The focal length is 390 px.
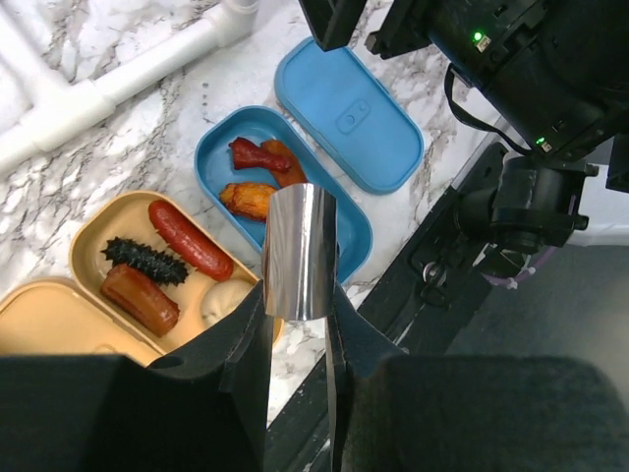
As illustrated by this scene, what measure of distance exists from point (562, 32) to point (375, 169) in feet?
0.936

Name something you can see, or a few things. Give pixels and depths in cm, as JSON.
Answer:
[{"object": "blue lid", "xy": [349, 113], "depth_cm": 42.0}, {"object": "brown sausage", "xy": [140, 299], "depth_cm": 33.1}, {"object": "tan box", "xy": [85, 246], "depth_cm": 32.7}, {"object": "tan lid", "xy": [48, 324], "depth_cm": 33.1}, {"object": "blue box", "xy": [353, 236], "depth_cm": 41.5}, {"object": "beige ball", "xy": [221, 300], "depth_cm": 35.0}]

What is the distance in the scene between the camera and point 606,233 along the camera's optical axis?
12.48 inches

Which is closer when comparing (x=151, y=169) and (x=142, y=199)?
(x=142, y=199)

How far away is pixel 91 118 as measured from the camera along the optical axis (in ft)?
1.087

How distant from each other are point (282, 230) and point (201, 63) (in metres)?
0.339

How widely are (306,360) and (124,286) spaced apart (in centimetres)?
19.4

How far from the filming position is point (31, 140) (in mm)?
312

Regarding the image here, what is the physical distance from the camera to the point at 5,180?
330 mm

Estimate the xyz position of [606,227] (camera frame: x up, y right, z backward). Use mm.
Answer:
(11, 239, -315)

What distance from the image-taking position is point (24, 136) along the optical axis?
0.310 metres

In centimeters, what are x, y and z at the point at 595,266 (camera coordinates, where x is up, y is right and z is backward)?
(-3.7, 38.6, -53.0)

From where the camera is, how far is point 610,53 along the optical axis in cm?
13.4

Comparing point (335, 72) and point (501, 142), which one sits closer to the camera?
point (335, 72)

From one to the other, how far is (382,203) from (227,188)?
0.177 m

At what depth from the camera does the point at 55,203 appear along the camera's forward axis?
0.342m

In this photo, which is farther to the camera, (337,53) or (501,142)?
(501,142)

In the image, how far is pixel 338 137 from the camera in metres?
0.416
